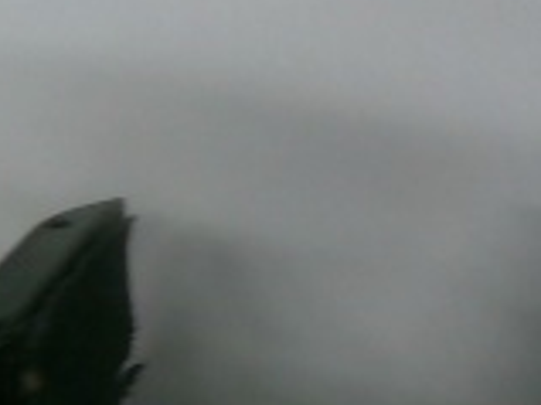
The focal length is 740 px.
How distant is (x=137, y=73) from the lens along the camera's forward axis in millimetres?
133

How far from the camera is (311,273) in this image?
0.118 m

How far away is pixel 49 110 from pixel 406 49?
0.065 meters

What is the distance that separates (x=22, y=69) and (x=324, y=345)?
72 millimetres

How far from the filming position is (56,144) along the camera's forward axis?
12.7 cm

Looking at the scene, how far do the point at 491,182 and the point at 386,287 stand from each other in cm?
2.7

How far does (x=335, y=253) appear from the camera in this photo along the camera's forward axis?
0.119m

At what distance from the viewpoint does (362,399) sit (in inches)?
4.32

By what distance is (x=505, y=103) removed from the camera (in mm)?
132

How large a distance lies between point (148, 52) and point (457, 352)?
75mm

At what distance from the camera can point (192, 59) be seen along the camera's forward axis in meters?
0.135

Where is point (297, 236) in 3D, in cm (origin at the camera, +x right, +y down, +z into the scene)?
(0.5, 0.6, 12.1)

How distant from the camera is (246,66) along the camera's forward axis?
0.441ft

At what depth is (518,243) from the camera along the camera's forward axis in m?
0.121

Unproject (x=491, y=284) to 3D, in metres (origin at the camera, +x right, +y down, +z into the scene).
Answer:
(0.036, 0.013, 0.118)

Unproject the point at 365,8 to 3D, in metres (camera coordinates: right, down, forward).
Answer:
(0.018, -0.037, 0.140)

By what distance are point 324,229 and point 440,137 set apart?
0.027m

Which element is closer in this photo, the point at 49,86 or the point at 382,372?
the point at 382,372

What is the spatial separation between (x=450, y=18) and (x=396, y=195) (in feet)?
0.130

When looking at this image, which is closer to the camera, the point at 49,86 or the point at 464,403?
the point at 464,403
